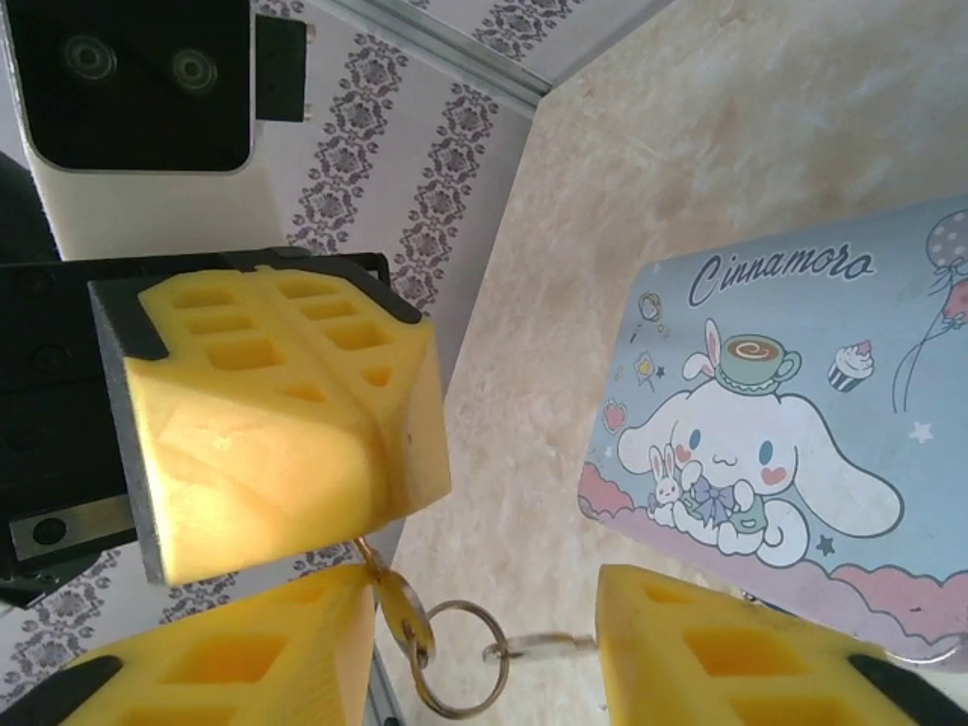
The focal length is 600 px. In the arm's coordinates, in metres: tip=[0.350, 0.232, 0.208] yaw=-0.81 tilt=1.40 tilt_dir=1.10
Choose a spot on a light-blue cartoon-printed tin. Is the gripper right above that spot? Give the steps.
Light-blue cartoon-printed tin: at (781, 434)
Spot straight below the gripper: (488, 594)
Error right in the picture: about -0.014 m, ignoring height (the point only appears right of the landing spot because of the viewpoint)
Error up in the picture: about 0.081 m
Picture right, in the arm's axes = (cos(yaw), sin(yaw)) = (cos(-0.81), sin(-0.81)) = (0.689, -0.724)
Picture up, in the arm's axes = (-sin(yaw), cos(yaw)) = (0.724, 0.689)
Move = error right * picture right + error up * picture up = -0.014 * (0.689, -0.724) + 0.081 * (0.724, 0.689) = (0.049, 0.066) m
Goal = tip + move = (0.350, 0.232) + (0.049, 0.066) = (0.399, 0.298) m
Length of the move = sqrt(0.049^2 + 0.066^2) = 0.082 m
Lined up (within 0.02 m)? 0.082 >= 0.02, so no
